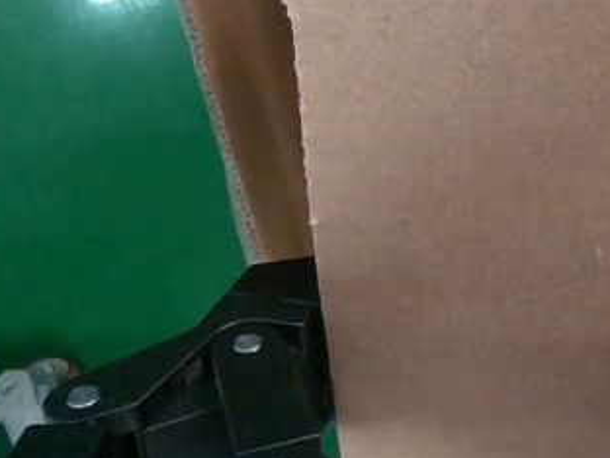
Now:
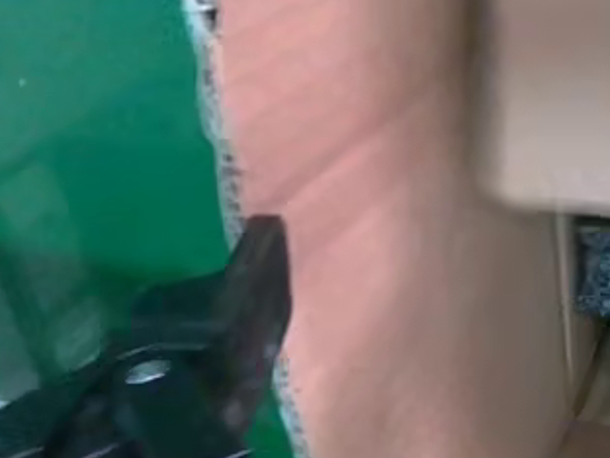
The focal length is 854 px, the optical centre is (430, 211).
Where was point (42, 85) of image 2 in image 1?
out of view
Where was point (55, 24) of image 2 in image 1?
out of view
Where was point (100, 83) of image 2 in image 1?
out of view
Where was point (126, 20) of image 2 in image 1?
out of view
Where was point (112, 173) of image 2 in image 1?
out of view
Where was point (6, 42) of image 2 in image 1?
out of view
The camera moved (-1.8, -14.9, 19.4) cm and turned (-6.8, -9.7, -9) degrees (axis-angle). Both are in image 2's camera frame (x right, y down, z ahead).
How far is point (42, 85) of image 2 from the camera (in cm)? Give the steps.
Same point in image 1: out of view, so can't triangulate
Estimated depth ≈ 117.5 cm
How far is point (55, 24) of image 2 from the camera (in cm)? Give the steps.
Same point in image 1: out of view, so can't triangulate
Estimated depth ≈ 109.4 cm
